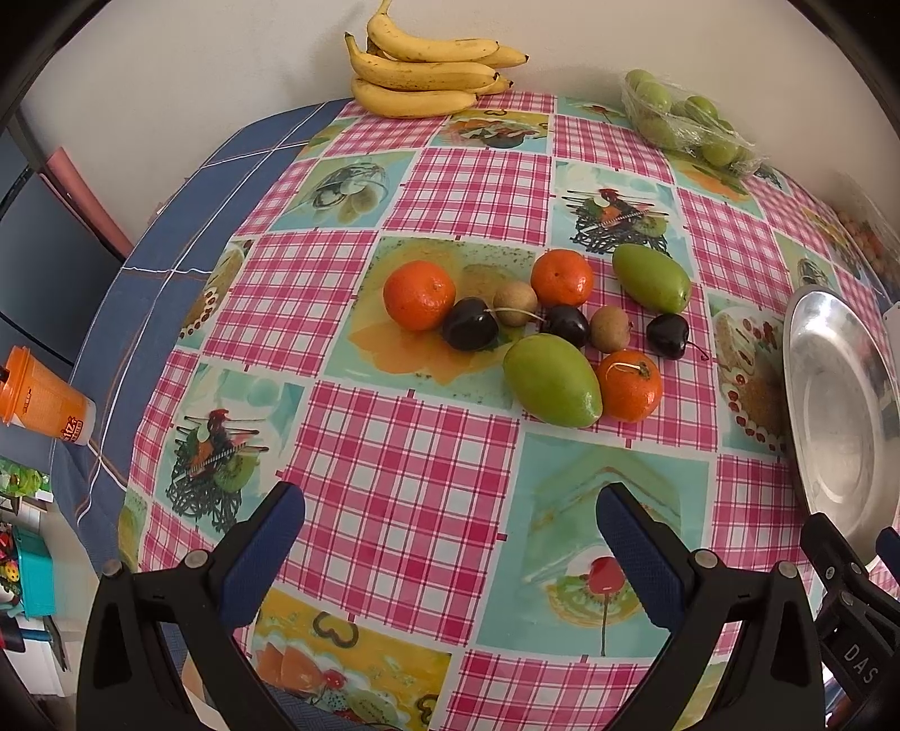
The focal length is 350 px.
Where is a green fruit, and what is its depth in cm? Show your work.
Location: (548, 374)
Opposite edges: (521, 338), (586, 425)
Size in pixels = sqrt((586 - 521)**2 + (425 - 338)**2) = 109 px
Actual size ~ 5.3 cm
Distance from the camera = focal length * actual size / size in pixels = 350 * 5.3 / 109 = 17.0 cm
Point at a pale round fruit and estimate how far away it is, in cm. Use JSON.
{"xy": [611, 326], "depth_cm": 17.0}
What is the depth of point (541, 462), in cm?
17.0
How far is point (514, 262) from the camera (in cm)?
21.9
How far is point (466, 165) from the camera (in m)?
0.266
